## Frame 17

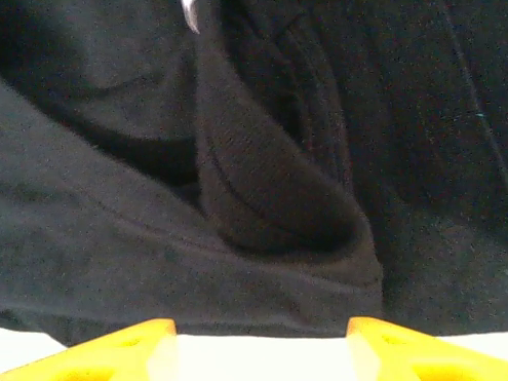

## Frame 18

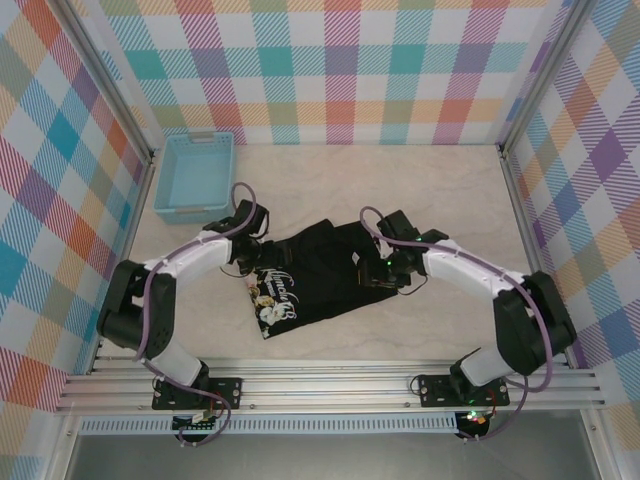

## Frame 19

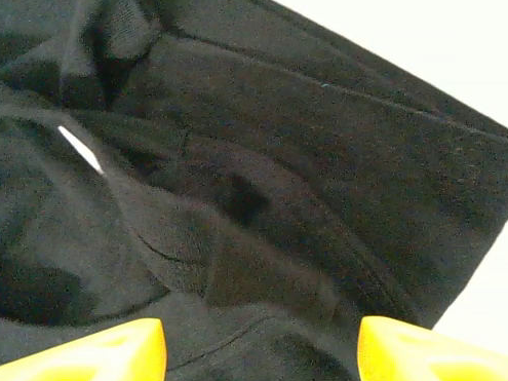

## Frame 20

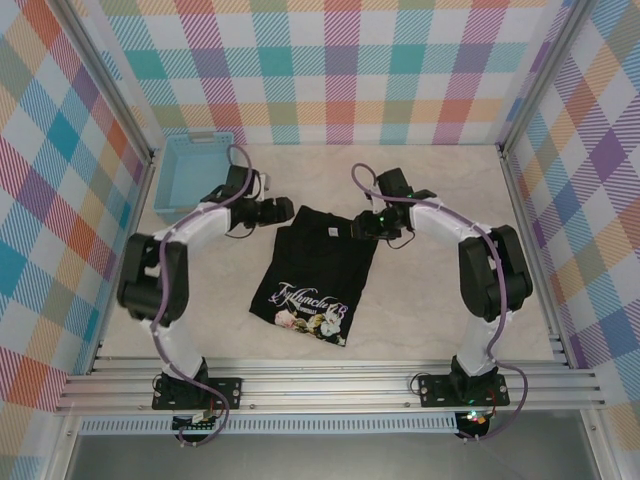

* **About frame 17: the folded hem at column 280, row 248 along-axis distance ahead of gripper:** 37 mm
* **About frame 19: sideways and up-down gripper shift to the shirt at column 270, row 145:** 4 mm to the right, then 21 mm up
